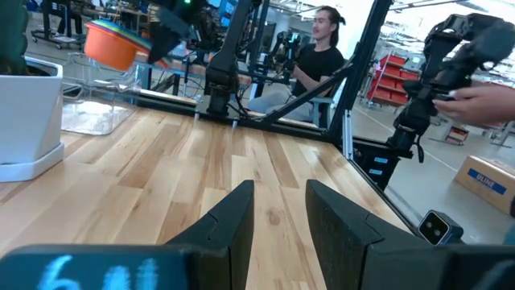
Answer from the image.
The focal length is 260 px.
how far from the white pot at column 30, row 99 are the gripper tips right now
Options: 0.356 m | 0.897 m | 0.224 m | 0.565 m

0.356 m

